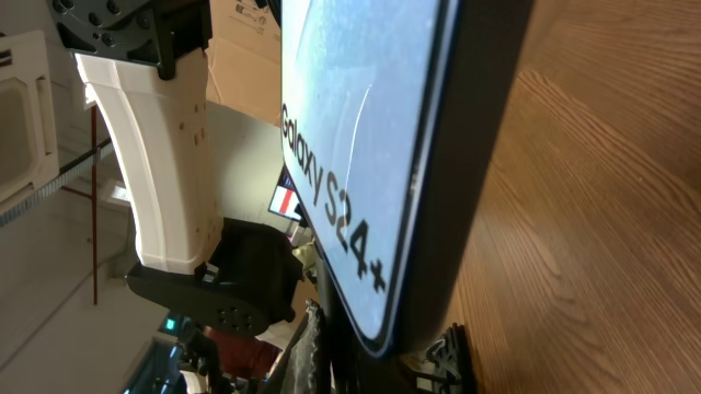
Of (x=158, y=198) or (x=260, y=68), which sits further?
(x=260, y=68)

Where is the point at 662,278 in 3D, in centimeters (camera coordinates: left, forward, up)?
(-29.1, 32.6, -7.7)

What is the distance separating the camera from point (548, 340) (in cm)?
41.4

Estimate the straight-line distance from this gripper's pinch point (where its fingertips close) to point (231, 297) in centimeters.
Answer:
22.9

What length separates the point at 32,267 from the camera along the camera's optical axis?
4.080 m

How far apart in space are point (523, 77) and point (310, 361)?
79.9 centimetres

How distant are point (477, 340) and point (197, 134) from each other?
0.489 meters

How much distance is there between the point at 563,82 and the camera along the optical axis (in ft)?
1.913

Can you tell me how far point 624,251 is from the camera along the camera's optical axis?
0.369m

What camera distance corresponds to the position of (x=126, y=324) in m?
5.299

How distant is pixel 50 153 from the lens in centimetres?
271.1

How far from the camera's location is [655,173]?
1.220 feet

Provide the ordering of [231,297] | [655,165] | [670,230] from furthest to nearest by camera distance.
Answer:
1. [655,165]
2. [670,230]
3. [231,297]

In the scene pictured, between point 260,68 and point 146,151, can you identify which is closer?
point 146,151

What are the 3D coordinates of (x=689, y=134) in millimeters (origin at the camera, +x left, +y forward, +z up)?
(-344, 355, 62)

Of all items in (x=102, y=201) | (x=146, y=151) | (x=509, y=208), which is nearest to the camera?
(x=146, y=151)

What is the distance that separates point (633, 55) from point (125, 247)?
617.8 cm

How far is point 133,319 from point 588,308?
640.0 cm

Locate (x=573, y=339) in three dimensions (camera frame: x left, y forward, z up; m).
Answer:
(-0.247, 0.385, -0.158)

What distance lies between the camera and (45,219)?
13.344ft

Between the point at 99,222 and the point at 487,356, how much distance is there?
18.989 ft

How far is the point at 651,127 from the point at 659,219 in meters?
0.117

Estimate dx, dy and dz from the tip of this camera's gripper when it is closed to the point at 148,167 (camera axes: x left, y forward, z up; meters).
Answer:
(0.139, 0.152, 0.054)

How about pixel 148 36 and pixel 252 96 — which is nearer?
pixel 148 36

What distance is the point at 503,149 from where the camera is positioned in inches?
26.86

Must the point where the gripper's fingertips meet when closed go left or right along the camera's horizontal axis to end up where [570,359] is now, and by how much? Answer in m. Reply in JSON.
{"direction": "right", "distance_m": 0.241}

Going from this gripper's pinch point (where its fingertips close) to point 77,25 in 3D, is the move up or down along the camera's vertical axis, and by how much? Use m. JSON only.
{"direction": "up", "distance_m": 0.122}
